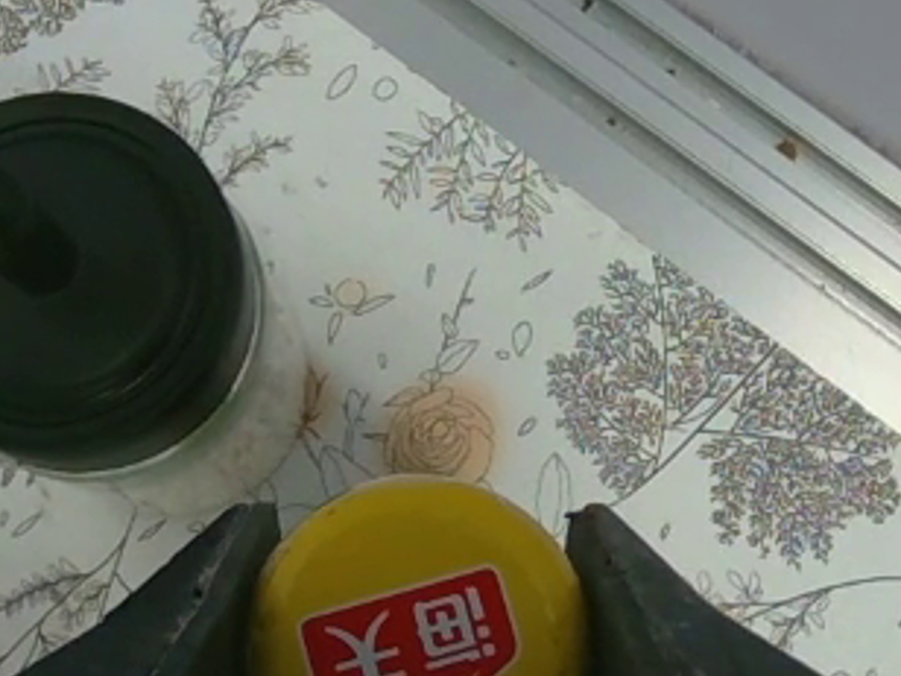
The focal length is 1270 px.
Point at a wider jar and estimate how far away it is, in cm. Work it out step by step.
Pixel: (83, 329)
Endpoints: (16, 462), (181, 142)
Span in pixels = √((181 - 16)² + (462 - 142)²) = 360 px
Physical span ≈ 6.0 cm
Depth = focal length × physical span / span in pixels = 1270 × 6.0 / 360 = 21.2 cm
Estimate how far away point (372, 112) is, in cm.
32.8
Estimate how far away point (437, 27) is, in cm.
34.9
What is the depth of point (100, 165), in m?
0.207
